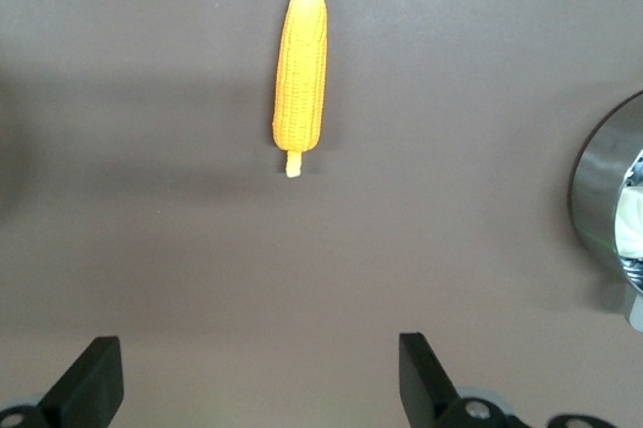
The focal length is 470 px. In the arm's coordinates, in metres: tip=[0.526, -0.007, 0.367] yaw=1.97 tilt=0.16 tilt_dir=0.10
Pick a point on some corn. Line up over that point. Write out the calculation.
Corn: pixel (300, 59)
Where the gripper would land: (295, 141)
Error right in the image ≈ 0.006 m
Error up in the image ≈ 0.081 m
Image right, in the arm's axes = (cos(yaw), sin(yaw)) = (cos(1.97), sin(1.97)) = (-0.389, 0.921)
Image up, in the arm's axes = (-sin(yaw), cos(yaw)) = (-0.921, -0.389)
Move = error right · image right + error up · image up = 0.006 · (-0.389, 0.921) + 0.081 · (-0.921, -0.389) = (-0.077, -0.026) m
New position = tip + move = (0.526, -0.007) + (-0.077, -0.026) = (0.449, -0.033) m
Length of the move = √((-0.077)² + (-0.026)²) = 0.081 m
Lined up to begin with (within 0.02 m)? 0.081 ≥ 0.02, so no
